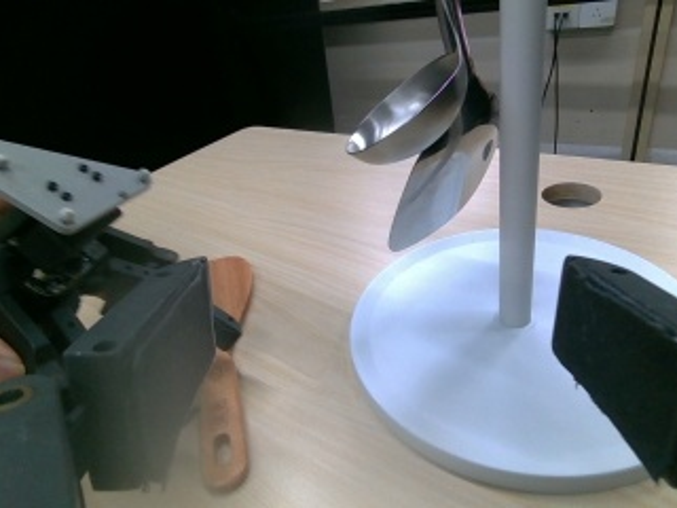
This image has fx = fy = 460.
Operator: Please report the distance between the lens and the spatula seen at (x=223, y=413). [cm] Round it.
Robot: 27 centimeters
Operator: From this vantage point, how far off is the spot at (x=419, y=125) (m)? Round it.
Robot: 0.19 meters
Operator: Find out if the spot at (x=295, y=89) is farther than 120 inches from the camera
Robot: No
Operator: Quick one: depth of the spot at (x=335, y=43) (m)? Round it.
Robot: 1.72 meters
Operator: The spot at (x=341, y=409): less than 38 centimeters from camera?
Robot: Yes
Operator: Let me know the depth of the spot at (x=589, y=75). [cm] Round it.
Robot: 129 centimeters
